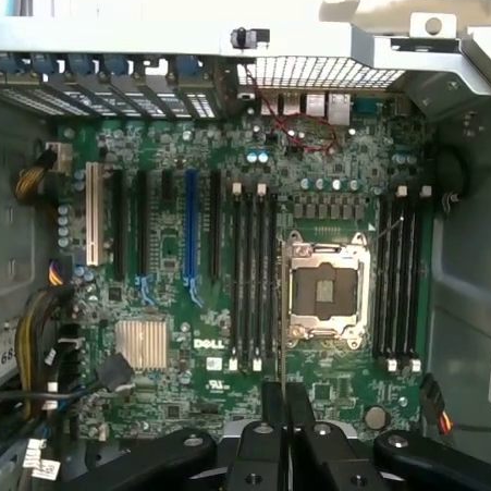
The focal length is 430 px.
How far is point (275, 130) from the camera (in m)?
0.364
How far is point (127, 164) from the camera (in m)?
0.367
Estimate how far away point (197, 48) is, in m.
0.211
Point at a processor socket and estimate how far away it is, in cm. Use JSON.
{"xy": [329, 281], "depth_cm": 37.3}
